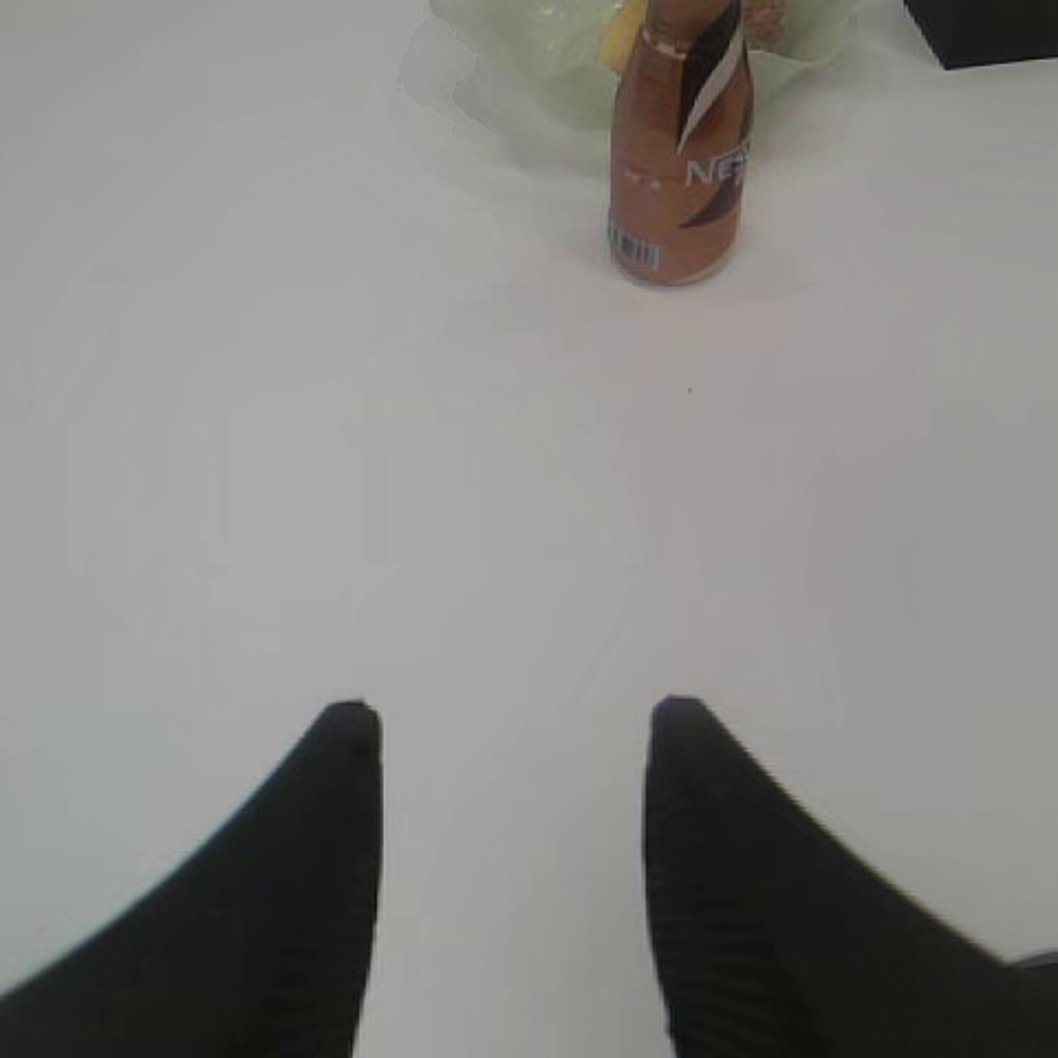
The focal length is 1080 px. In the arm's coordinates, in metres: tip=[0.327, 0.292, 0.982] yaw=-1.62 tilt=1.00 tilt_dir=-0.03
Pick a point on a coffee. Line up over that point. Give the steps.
Coffee: at (679, 168)
Where the gripper would land: below the picture
Error right in the picture ≈ 0.065 m
Error up in the picture ≈ 0.317 m
Picture right, in the arm's axes = (cos(yaw), sin(yaw)) = (cos(-1.62), sin(-1.62)) = (-0.049, -0.999)
Picture up, in the arm's axes = (-sin(yaw), cos(yaw)) = (0.999, -0.049)
Move = error right × picture right + error up × picture up = 0.065 × (-0.049, -0.999) + 0.317 × (0.999, -0.049) = (0.313, -0.080) m
Target = tip + move = (0.327, 0.292) + (0.313, -0.080) = (0.640, 0.212) m
Length of the move = √(0.313² + (-0.080)²) = 0.323 m
Lined up already (within 0.02 m)? 0.323 ≥ 0.02, so no
